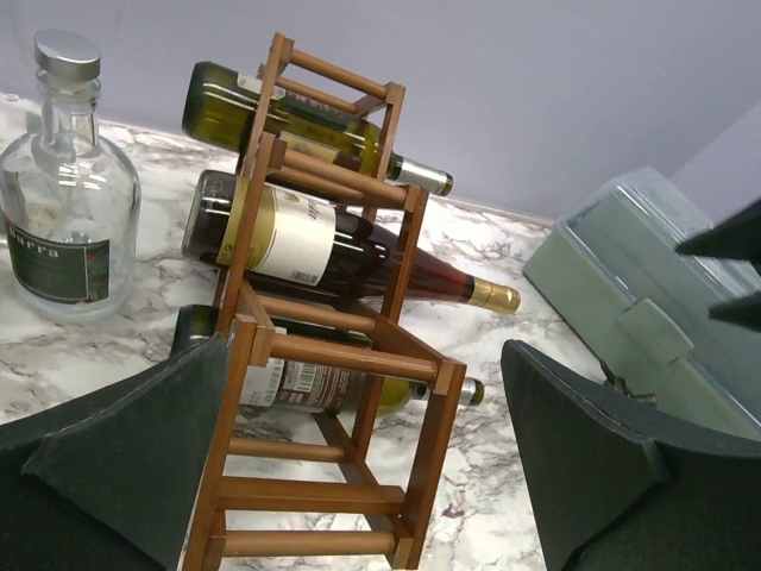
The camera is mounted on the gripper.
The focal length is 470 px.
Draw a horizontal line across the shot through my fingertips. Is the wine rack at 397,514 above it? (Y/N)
N.

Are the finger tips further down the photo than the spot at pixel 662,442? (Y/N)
N.

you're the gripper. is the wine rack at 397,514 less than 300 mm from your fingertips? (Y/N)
Y.

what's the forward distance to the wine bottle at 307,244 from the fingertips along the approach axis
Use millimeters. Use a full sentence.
For the fingertips to be even with the wine bottle at 307,244, the arm must advance 177 mm.

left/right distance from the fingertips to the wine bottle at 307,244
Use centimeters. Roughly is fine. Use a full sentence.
The lateral offset of the wine bottle at 307,244 from the gripper fingertips is 5 cm left.

